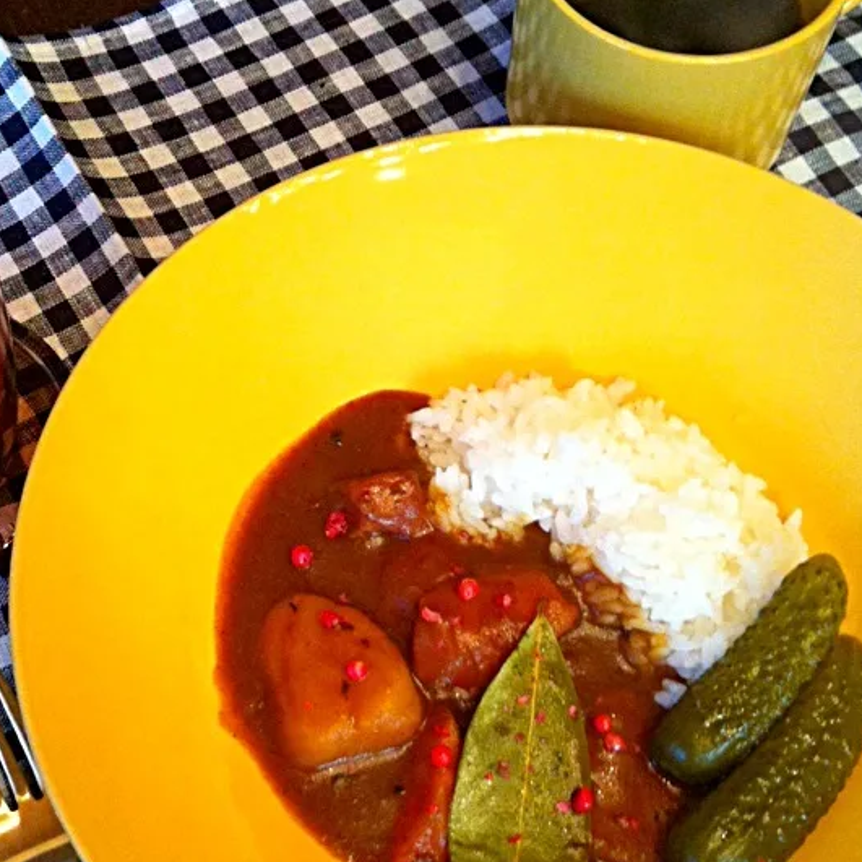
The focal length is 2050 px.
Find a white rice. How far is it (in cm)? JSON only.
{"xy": [614, 500], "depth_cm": 49.7}
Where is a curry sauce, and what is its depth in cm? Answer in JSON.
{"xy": [447, 650], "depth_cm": 47.1}
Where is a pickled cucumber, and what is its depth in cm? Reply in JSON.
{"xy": [781, 783], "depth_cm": 43.7}
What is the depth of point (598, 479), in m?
0.496
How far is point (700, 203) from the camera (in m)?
0.498
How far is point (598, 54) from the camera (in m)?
0.496
